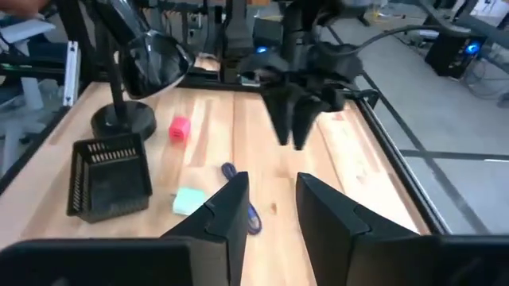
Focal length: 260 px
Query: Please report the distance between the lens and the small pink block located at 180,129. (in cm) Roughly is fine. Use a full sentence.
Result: Seen from the camera, the small pink block located at 180,129 lies at a depth of 52 centimetres.
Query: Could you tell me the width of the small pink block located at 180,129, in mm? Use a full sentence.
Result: To fit around the small pink block located at 180,129, the fingers should spread 41 millimetres.
